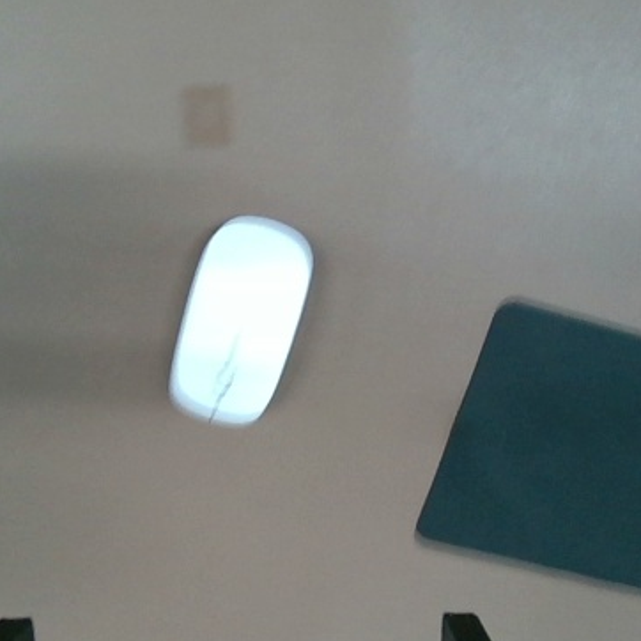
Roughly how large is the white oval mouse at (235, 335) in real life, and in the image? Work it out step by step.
Real size ≈ 12.1 cm
Endpoints: (209, 422), (271, 220)
Apparent size = sqrt((271 - 209)^2 + (422 - 220)^2) = 211 px
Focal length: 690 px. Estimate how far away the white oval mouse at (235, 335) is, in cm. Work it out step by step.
Depth = focal length * real size / apparent size = 690 * 12.1 / 211 = 39.6 cm
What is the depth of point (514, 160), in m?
0.359
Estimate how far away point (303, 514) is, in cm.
42.4
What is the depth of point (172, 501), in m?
0.421
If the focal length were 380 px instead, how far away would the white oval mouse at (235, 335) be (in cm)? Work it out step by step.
Depth = focal length * real size / apparent size = 380 * 12.1 / 211 = 21.8 cm
